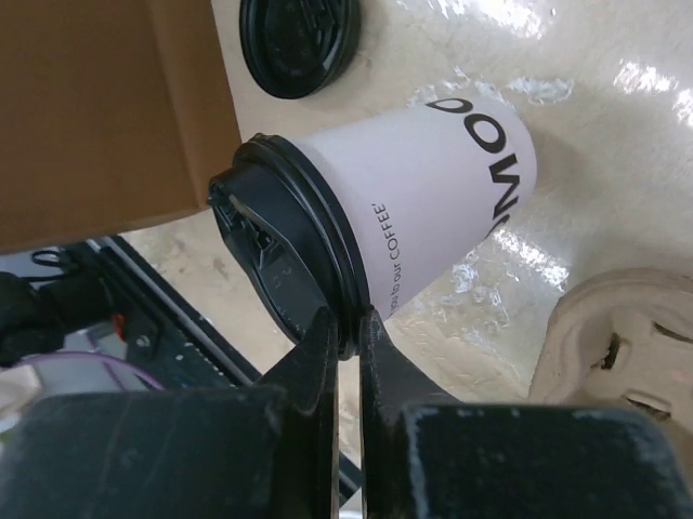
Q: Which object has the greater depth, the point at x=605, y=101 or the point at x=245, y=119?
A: the point at x=245, y=119
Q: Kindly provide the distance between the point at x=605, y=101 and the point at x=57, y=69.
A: 29.1 centimeters
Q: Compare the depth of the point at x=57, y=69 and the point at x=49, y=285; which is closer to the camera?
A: the point at x=57, y=69
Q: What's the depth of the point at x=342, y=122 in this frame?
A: 28.9 centimeters
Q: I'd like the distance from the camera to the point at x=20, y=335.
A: 40.5 centimeters
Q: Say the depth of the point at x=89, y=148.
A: 24.6 centimeters
